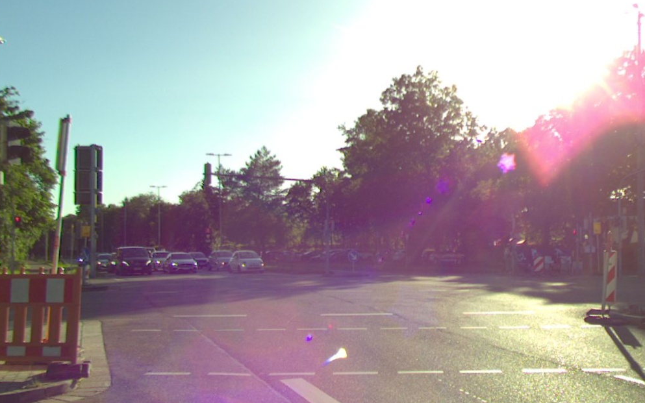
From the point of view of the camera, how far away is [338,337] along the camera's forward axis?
10.3 m

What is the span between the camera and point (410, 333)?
10562 millimetres

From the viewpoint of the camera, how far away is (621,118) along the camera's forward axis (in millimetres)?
49334

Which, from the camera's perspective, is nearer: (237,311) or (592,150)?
(237,311)

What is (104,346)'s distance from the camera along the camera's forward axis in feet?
32.2

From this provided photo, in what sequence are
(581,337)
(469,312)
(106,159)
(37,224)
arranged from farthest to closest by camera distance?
(37,224) > (106,159) > (469,312) > (581,337)

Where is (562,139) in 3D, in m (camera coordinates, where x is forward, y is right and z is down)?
(56.55, 21.57, -5.44)

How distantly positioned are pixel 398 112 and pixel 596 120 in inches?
680

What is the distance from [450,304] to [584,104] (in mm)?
48225

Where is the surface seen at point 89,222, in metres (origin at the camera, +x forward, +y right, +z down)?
(38.95, -13.28, 1.26)

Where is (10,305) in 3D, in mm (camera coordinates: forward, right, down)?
(7343, -3347, 1101)

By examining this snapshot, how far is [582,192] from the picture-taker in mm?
49973

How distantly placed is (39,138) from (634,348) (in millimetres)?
59024

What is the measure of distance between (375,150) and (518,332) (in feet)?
156

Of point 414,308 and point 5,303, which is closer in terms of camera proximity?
point 5,303

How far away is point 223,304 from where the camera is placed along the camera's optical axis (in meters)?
17.3

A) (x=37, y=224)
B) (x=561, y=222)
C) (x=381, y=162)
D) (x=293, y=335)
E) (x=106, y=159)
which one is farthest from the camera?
(x=381, y=162)

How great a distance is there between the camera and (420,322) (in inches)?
479

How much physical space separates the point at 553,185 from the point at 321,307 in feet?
128

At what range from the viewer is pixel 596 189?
5040cm

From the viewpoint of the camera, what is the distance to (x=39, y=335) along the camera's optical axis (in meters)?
11.2

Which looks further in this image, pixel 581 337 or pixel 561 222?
pixel 561 222

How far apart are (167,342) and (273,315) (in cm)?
428
